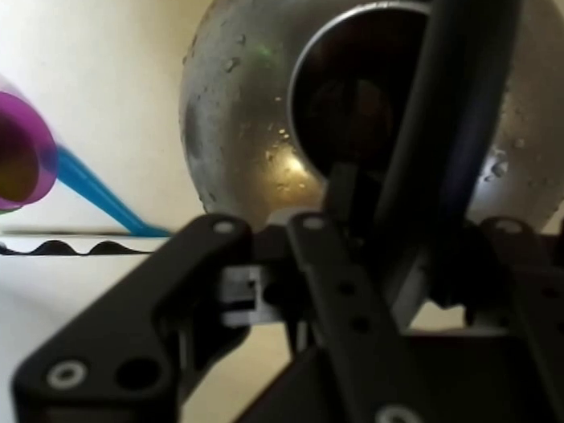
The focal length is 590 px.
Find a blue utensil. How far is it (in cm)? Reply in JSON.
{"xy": [96, 189], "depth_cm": 43.2}
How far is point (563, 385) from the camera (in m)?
0.074
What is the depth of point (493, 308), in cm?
9.3
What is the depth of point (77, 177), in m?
0.427
